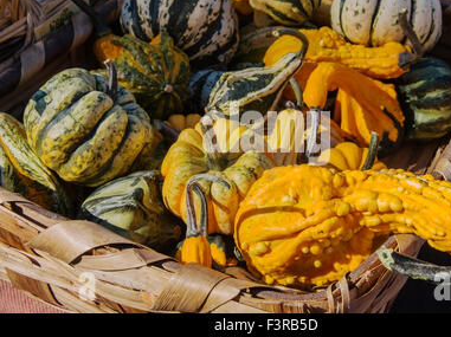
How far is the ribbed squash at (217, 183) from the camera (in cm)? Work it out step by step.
Opposite edges: (246, 126), (184, 222)
Physical size ≈ 7.7 cm
Apparent size = √((246 − 184)² + (222 − 126)²) = 114 px
Focal length ≈ 1290 px
Depth = focal length × physical size / apparent size = 1290 × 7.7 / 114 = 87.1 cm
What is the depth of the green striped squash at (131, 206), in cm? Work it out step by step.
Opposite edges: (81, 216), (174, 216)
Physical size ≈ 6.3 cm
Apparent size = 174 − 81 = 93 px
Depth = focal length × physical size / apparent size = 1290 × 6.3 / 93 = 87.4 cm
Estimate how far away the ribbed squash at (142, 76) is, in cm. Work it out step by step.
Opposite edges: (107, 33), (179, 113)
Physical size ≈ 8.0 cm
Apparent size = √((179 − 107)² + (113 − 33)²) = 108 px
Depth = focal length × physical size / apparent size = 1290 × 8.0 / 108 = 95.6 cm
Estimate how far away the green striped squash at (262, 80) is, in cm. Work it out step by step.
Opposite edges: (206, 113), (299, 31)
Physical size ≈ 8.8 cm
Apparent size = √((299 − 206)² + (113 − 31)²) = 124 px
Depth = focal length × physical size / apparent size = 1290 × 8.8 / 124 = 91.5 cm
